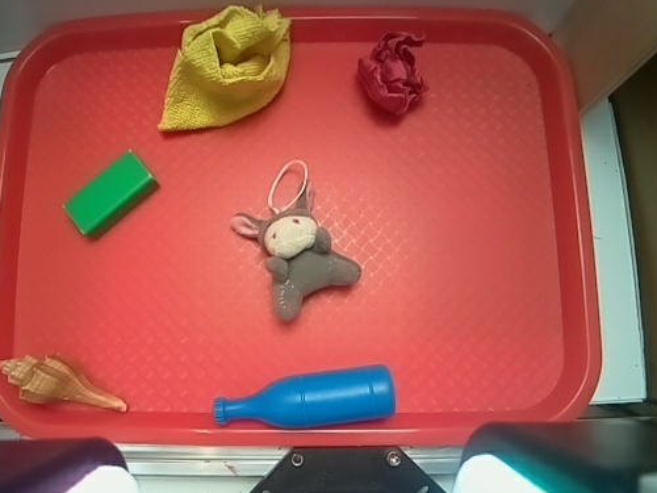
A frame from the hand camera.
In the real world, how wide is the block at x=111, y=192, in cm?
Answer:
about 3 centimetres
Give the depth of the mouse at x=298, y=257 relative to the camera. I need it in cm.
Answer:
about 27 centimetres
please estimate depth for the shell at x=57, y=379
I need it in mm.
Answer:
about 271 millimetres
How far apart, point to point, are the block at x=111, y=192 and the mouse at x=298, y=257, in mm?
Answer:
about 141 millimetres
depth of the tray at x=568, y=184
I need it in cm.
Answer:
about 29 centimetres
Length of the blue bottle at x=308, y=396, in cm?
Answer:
about 11 centimetres
